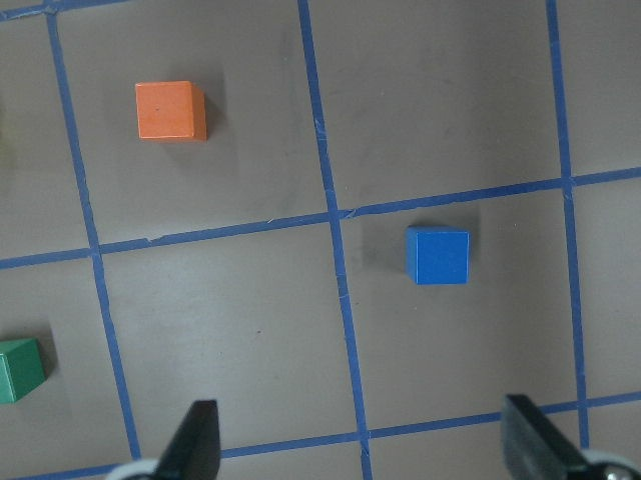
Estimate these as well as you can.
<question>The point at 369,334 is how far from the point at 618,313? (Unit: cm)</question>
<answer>My estimate is 26.0 cm.</answer>
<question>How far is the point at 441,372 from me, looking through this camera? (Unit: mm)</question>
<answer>It's 489 mm away.</answer>
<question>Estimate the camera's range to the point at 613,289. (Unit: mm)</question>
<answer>Close to 478 mm.</answer>
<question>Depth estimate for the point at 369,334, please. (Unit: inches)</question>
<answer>19.0 in, roughly.</answer>
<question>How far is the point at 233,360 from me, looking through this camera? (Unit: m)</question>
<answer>0.486 m, roughly.</answer>
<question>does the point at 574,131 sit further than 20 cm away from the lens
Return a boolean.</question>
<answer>True</answer>
